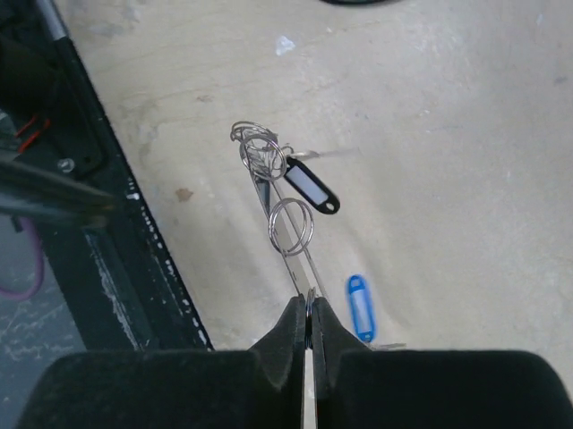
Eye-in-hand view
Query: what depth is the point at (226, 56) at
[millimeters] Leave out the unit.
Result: 358
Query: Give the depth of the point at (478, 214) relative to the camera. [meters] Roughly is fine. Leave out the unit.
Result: 0.31
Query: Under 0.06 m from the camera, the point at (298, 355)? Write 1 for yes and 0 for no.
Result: 0
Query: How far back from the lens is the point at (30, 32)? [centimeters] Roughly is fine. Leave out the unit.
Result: 39
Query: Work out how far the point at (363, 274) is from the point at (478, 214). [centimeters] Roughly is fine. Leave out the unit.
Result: 11
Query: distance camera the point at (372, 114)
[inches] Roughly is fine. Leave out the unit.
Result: 13
